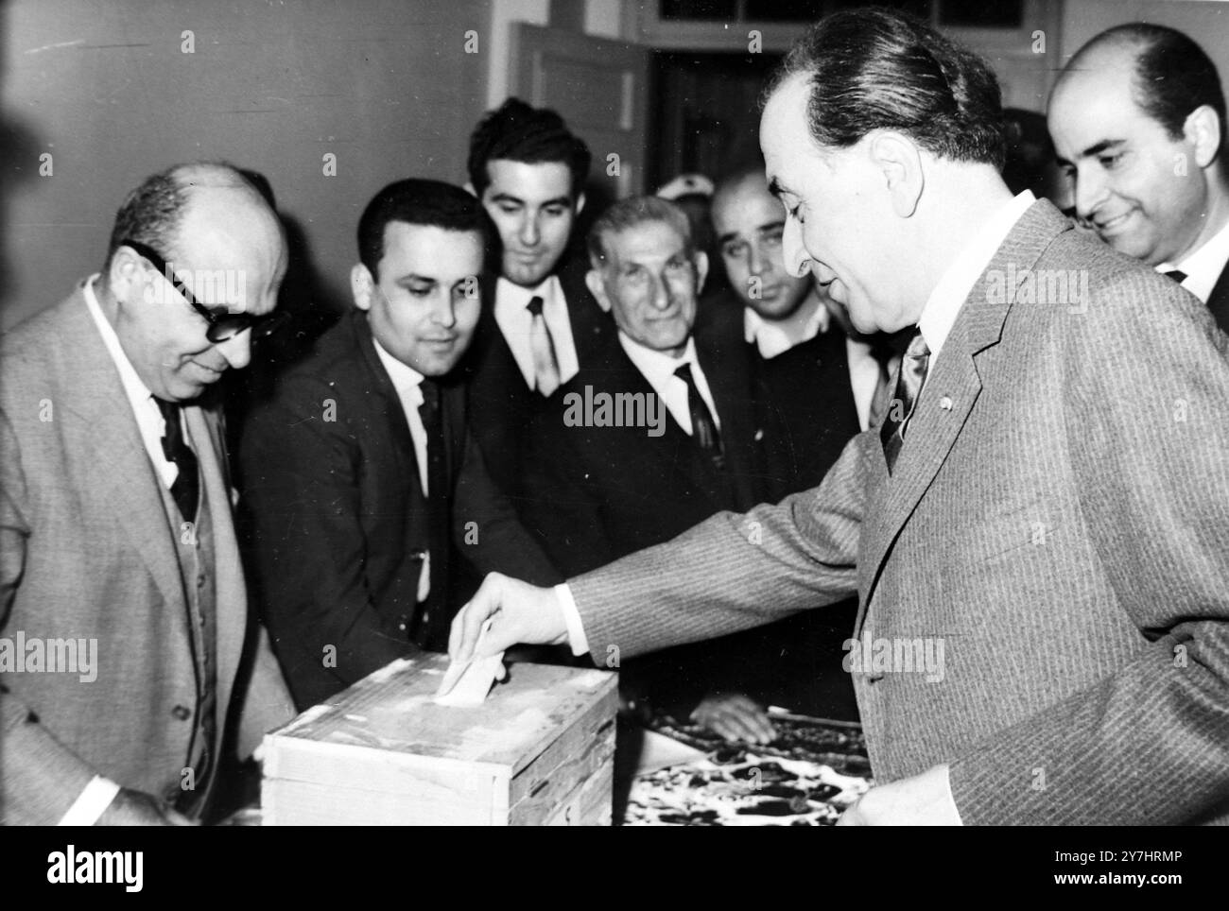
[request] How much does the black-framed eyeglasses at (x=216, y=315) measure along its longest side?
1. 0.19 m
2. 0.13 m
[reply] 1
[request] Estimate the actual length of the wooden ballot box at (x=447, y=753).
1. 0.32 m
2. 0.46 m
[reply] 1
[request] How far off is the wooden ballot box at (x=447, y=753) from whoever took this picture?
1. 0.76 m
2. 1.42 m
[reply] 2
